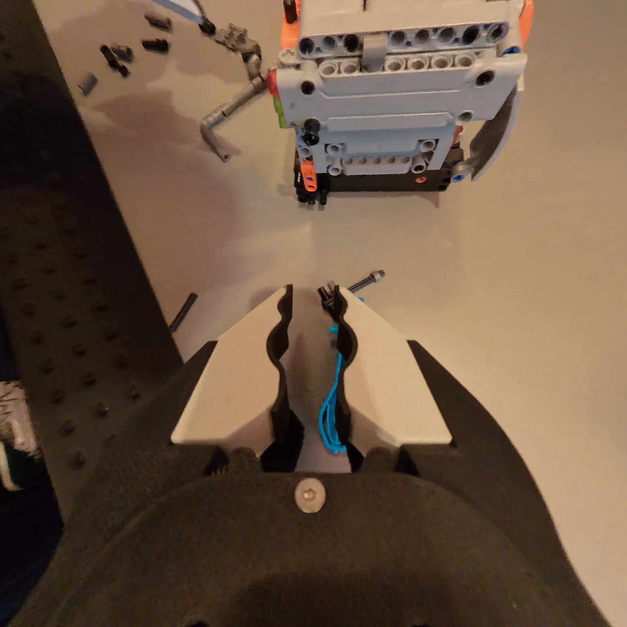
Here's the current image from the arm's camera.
[INFO] more remote of pixel [66, 391] and pixel [138, 523]: pixel [66, 391]
[INFO] depth at pixel [205, 246]: 19.9 cm
[INFO] real distance pixel [562, 45] to pixel [82, 92]: 38.8 cm
[INFO] farthest of pixel [82, 92] and pixel [494, 179]: pixel [82, 92]
[INFO] pixel [258, 230] range from camera: 19.7 cm
[INFO] viewer distance to pixel [562, 45]: 19.2 cm
